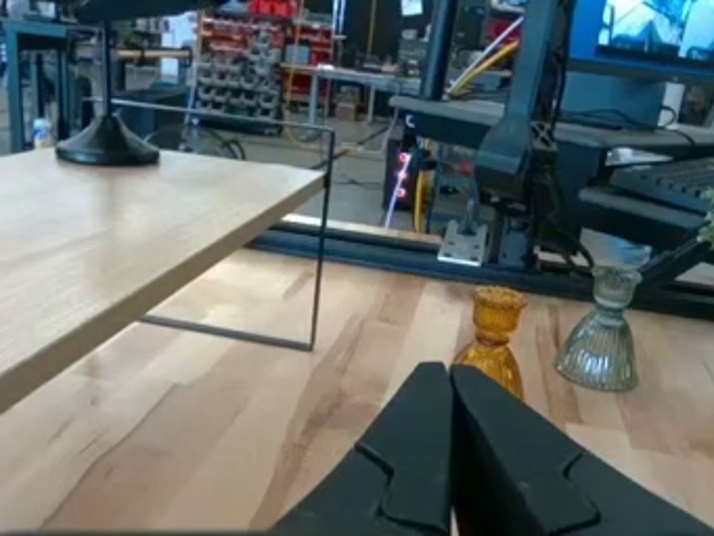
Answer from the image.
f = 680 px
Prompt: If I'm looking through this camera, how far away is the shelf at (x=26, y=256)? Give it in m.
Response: 0.302

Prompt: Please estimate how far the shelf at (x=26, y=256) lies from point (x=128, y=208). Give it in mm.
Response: 93

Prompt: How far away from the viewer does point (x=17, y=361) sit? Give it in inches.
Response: 8.5

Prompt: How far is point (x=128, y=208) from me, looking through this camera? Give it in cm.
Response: 38.9

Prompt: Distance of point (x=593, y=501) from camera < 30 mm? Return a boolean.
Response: false

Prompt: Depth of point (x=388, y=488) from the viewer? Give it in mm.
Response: 65

